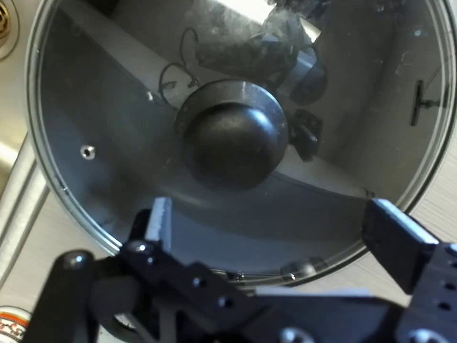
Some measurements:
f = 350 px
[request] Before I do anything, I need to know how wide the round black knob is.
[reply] roughly 48 mm
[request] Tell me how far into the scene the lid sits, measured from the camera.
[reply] It's about 152 mm away.
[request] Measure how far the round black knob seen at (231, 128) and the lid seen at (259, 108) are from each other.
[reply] Somewhere around 15 mm.
